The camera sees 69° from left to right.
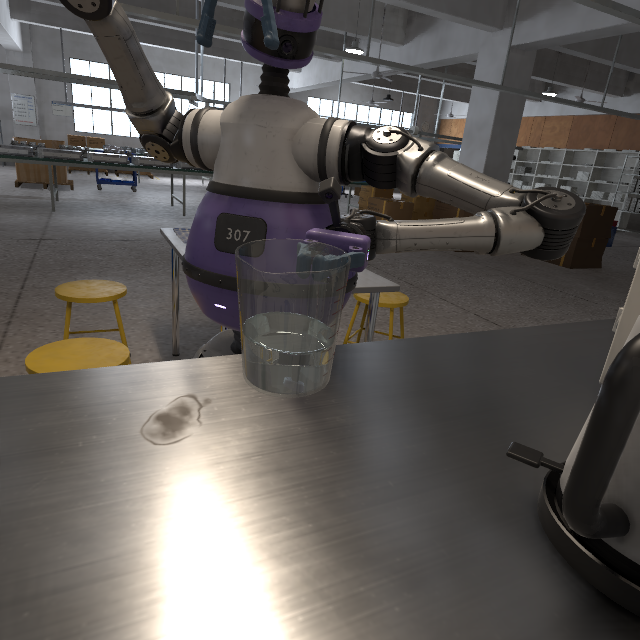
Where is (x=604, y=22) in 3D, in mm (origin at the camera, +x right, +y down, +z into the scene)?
(3522, -3683, 5771)

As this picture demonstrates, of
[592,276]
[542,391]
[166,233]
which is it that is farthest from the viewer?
[592,276]

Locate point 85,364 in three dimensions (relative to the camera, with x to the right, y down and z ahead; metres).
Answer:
(-0.774, 0.147, 1.538)

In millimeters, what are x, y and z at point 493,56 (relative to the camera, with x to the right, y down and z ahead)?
(2730, -4146, 7334)

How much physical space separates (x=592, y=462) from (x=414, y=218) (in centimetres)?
763.7

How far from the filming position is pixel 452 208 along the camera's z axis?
279.62 inches

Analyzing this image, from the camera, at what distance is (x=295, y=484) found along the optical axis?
426 millimetres

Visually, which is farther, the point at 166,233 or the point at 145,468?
the point at 166,233

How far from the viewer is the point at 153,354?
2.712 metres

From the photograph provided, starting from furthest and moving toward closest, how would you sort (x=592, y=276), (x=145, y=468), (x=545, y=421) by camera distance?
(x=592, y=276) > (x=545, y=421) > (x=145, y=468)

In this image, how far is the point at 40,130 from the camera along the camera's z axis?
13594 millimetres

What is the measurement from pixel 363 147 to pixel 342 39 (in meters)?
12.315

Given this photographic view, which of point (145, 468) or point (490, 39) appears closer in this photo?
point (145, 468)

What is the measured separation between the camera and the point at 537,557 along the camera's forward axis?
1.221 feet

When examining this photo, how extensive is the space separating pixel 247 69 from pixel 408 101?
654.2 cm

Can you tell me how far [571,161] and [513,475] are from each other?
16028 millimetres

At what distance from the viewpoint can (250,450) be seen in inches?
18.39

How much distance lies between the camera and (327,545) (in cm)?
36.3

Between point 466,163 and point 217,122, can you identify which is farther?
point 466,163

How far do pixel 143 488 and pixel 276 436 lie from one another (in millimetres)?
142

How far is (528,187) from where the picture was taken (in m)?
14.972

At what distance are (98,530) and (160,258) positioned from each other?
4.846 meters

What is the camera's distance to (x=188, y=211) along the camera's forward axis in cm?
835.0
